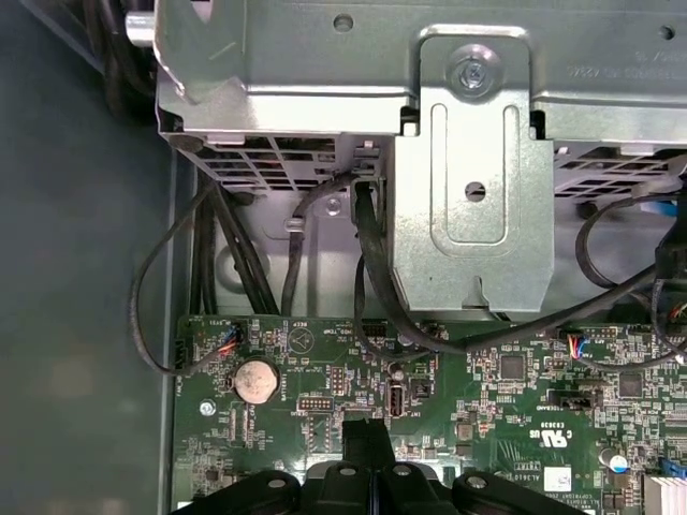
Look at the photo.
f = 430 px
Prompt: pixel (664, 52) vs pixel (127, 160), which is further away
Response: pixel (127, 160)

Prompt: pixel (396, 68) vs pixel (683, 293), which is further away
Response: pixel (683, 293)

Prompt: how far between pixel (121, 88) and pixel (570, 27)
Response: 0.141 m

